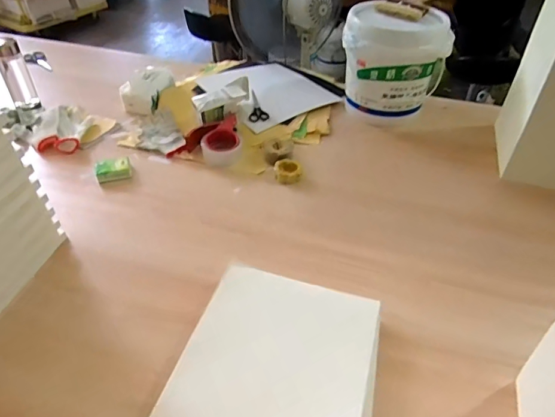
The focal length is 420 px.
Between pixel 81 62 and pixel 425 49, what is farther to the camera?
pixel 81 62

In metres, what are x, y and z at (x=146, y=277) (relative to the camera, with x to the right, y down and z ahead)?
(-0.223, 0.117, 0.726)

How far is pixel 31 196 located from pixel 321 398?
0.579 m

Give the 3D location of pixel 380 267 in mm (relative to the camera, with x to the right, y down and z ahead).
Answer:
(192, 110, 790)

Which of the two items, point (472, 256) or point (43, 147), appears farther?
point (43, 147)

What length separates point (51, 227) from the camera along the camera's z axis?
78.1 centimetres

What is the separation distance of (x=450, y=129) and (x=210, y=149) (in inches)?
24.94

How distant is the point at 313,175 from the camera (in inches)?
38.54

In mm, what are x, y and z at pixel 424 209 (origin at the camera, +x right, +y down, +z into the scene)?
(310, 3, 896)

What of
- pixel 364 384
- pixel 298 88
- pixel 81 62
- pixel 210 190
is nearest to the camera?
pixel 364 384

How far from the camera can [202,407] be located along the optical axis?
541 mm

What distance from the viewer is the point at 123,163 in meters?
0.963

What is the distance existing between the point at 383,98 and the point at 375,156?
0.174 metres

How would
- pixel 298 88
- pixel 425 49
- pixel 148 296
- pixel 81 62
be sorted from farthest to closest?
pixel 81 62 → pixel 298 88 → pixel 425 49 → pixel 148 296

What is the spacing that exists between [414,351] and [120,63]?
1.542 metres

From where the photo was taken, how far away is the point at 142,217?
84.4 cm

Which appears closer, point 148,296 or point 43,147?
point 148,296

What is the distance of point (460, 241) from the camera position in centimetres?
83.0

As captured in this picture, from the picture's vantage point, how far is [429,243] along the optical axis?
2.723ft

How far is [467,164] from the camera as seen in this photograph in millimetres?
1018

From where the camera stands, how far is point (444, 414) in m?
0.611

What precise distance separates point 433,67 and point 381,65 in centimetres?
14.0

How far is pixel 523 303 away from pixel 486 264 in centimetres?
9.2
